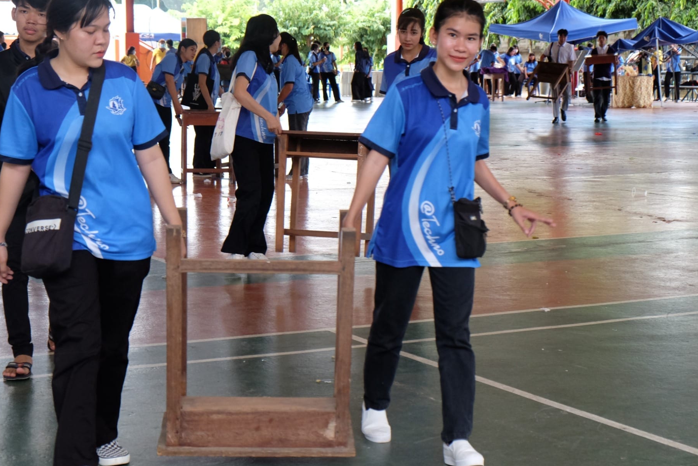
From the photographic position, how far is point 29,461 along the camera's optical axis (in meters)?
3.73

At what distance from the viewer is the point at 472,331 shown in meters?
5.72

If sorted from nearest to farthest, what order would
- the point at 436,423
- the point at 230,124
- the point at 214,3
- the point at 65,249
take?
the point at 65,249, the point at 436,423, the point at 230,124, the point at 214,3

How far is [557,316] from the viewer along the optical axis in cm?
609

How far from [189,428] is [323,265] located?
803mm

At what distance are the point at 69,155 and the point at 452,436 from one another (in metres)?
1.73

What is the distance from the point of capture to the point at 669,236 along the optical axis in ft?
29.1

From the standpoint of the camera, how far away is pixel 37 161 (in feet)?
11.1

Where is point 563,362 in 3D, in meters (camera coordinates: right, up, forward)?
(1.12, -0.67, 5.09)

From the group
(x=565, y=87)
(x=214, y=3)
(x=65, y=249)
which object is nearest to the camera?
(x=65, y=249)

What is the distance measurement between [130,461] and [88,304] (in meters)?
0.74

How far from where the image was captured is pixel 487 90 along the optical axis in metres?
38.9

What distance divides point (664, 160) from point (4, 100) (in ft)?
41.4

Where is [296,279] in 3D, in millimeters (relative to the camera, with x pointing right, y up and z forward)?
(-385, -341, 7144)

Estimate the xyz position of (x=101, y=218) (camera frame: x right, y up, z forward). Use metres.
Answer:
(-0.85, 0.05, 3.34)

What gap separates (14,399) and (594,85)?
20.7 metres

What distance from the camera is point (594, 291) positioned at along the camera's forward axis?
6794 mm

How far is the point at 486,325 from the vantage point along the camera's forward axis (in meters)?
5.85

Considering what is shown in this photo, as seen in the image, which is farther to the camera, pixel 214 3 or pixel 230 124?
pixel 214 3

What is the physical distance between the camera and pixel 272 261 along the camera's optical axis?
349 centimetres

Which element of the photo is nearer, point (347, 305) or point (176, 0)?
point (347, 305)

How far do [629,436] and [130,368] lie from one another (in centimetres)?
244
